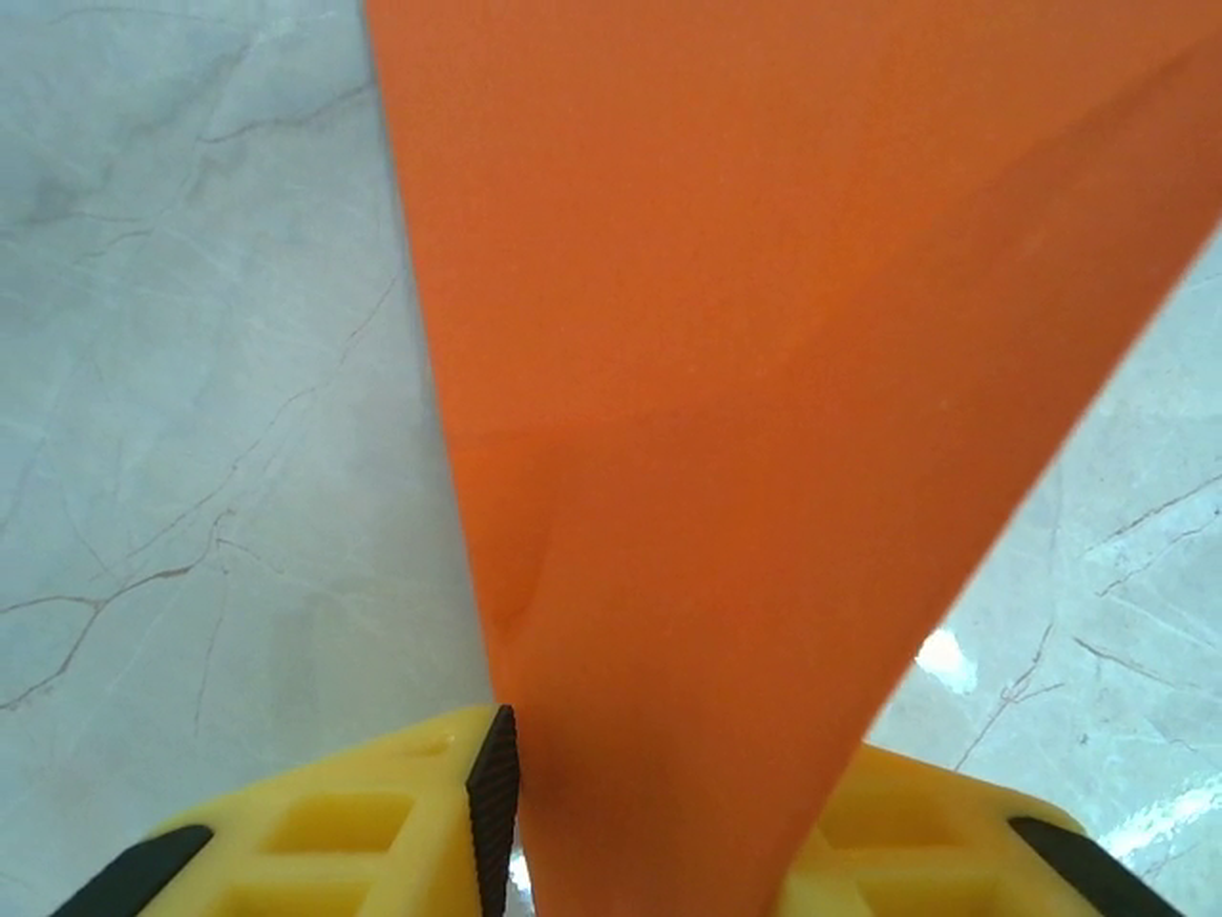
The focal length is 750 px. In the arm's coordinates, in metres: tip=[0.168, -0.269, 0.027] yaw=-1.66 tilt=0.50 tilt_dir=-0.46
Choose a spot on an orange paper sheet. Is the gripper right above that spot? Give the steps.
Orange paper sheet: at (783, 276)
Where the gripper would land: (604, 742)
Error right in the picture ~ 0.025 m
Error up in the picture ~ 0.059 m
Picture right, in the arm's axes = (cos(yaw), sin(yaw)) = (cos(-1.66), sin(-1.66)) = (-0.089, -0.996)
Picture up, in the arm's axes = (-sin(yaw), cos(yaw)) = (0.996, -0.089)
Move = error right * picture right + error up * picture up = 0.025 * (-0.089, -0.996) + 0.059 * (0.996, -0.089) = (0.057, -0.030) m
New position = tip + move = (0.168, -0.269) + (0.057, -0.030) = (0.225, -0.299) m
Distance to move = sqrt(0.057**2 + (-0.030)**2) = 0.064 m
Lined up (within 0.02 m)? 0.064 >= 0.02, so no
